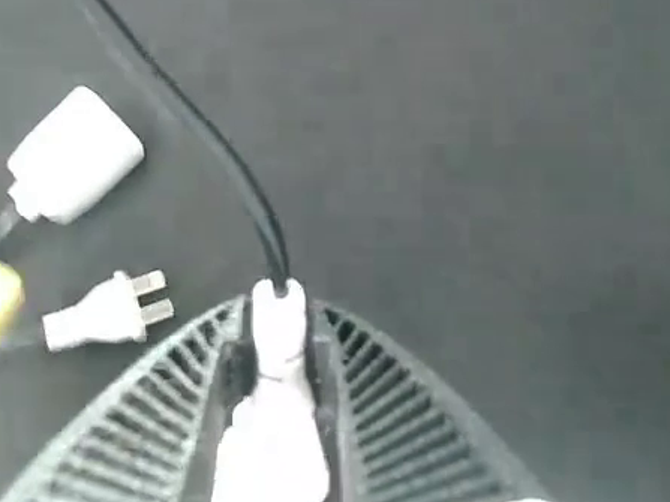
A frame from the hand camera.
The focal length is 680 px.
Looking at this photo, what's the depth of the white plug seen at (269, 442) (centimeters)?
12.5
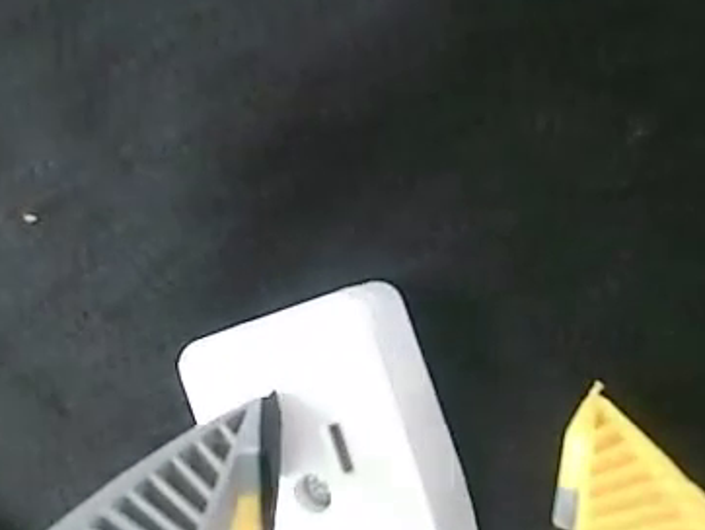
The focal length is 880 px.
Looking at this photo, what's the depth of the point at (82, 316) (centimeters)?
14.2
